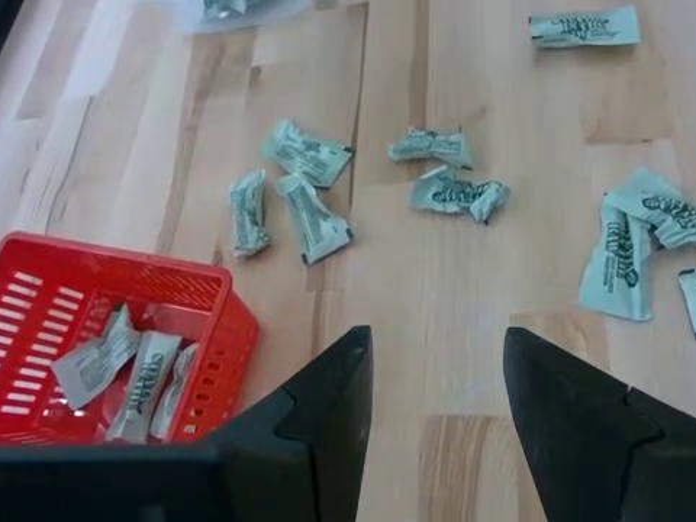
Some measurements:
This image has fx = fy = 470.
the basket near (60, 326) camera depth (centimetres): 29.8
pixel (280, 411) camera depth (centimetres): 6.8
pixel (561, 418) camera depth (centimetres): 7.3
pixel (383, 293) camera depth (centimetres): 24.9
pixel (340, 257) camera depth (centimetres): 26.6
pixel (180, 134) camera depth (centimetres): 34.8
line length the basket near (60, 326) to pixel (180, 134) (centimetres): 14.9
